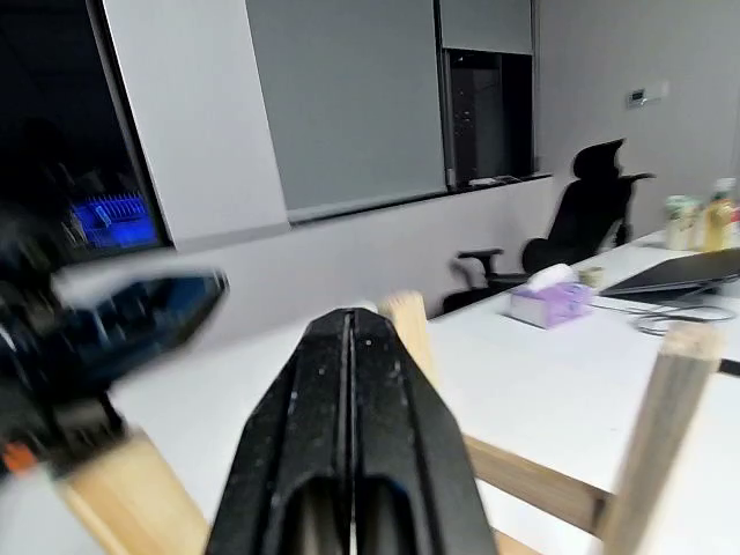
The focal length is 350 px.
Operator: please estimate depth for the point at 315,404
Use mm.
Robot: 62 millimeters
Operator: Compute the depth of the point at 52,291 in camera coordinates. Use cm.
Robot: 13.1 centimeters
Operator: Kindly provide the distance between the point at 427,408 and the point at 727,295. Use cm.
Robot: 91.0 centimeters
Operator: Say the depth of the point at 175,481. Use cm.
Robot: 15.0 centimeters
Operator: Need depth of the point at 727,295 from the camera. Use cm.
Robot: 66.1 centimeters
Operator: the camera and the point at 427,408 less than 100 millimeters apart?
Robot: yes
